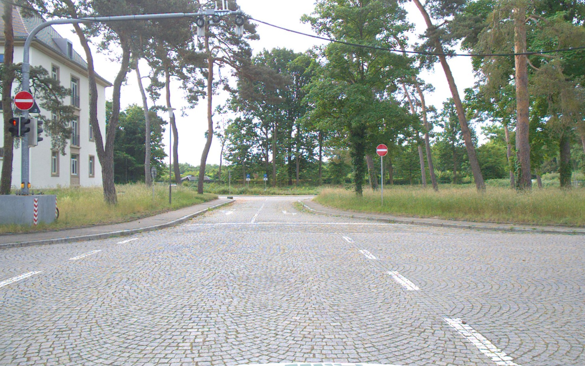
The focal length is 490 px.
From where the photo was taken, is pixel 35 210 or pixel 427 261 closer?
pixel 427 261

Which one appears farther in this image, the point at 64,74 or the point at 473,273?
the point at 64,74

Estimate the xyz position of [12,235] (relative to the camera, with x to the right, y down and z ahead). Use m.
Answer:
(-8.09, 1.46, 14.38)

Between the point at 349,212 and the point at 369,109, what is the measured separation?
558cm

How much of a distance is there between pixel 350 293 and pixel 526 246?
6.97 m

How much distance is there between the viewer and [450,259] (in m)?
9.87

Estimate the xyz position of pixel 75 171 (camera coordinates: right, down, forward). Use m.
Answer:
(-20.71, -1.02, 47.32)

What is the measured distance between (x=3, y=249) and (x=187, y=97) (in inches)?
1499

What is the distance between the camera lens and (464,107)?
105 feet

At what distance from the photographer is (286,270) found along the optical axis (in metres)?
8.48

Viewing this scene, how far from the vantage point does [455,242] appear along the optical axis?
13.0 metres

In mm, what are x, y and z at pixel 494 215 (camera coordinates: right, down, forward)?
(8007, 1231, 19503)

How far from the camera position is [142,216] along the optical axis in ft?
69.2

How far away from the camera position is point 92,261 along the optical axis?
9.66m

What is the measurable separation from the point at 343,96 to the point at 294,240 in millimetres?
17273

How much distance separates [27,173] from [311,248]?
113 feet

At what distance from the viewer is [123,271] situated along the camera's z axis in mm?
8502

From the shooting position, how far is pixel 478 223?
1863 centimetres

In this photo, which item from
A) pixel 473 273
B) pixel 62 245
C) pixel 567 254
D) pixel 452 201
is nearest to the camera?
pixel 473 273

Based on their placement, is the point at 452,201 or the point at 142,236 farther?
the point at 452,201

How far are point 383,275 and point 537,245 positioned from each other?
20.1 ft

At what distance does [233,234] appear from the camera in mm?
14562

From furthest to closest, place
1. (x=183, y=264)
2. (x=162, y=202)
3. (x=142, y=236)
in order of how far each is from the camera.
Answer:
(x=162, y=202)
(x=142, y=236)
(x=183, y=264)
